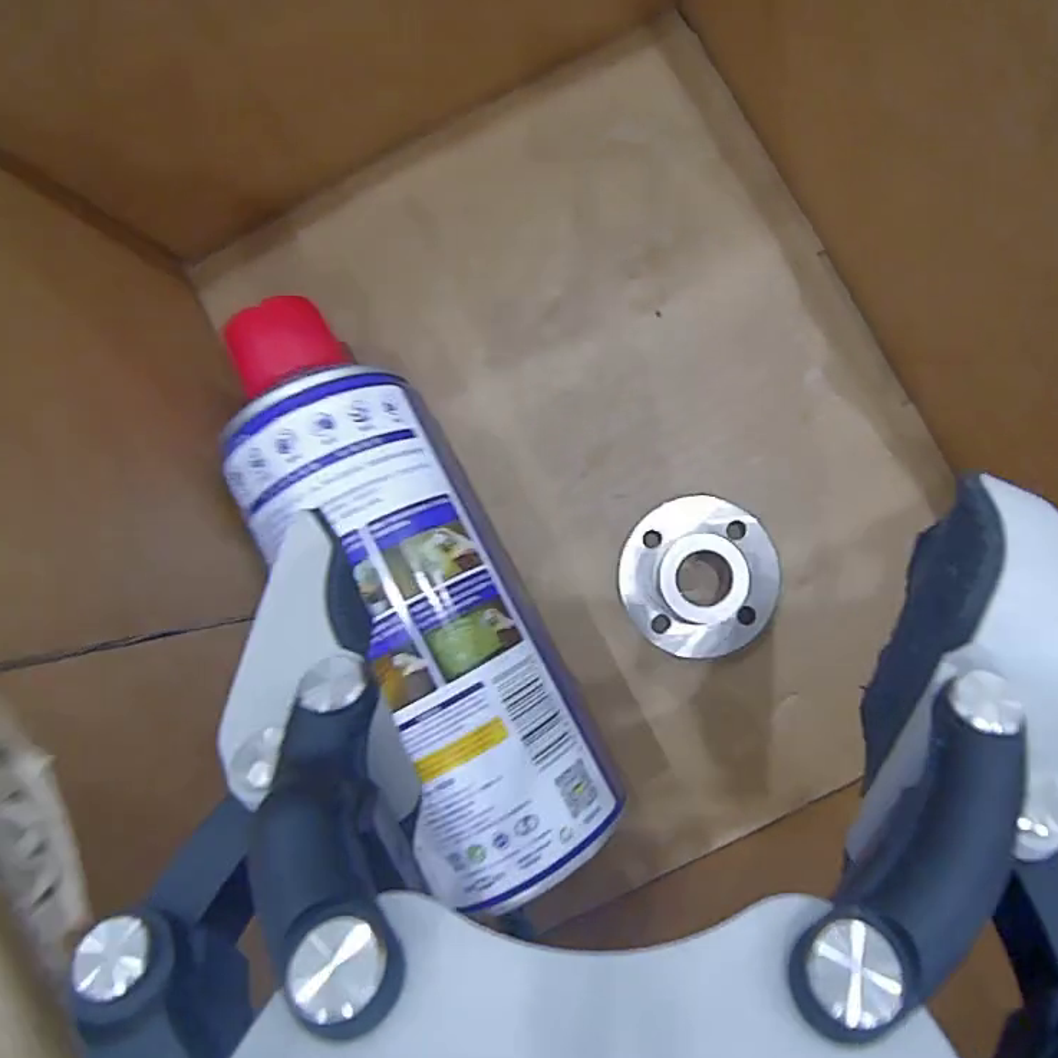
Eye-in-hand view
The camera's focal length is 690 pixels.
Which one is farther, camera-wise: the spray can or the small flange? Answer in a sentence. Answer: The small flange is farther.
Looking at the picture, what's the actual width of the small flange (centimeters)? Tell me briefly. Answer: 5.8cm or so.
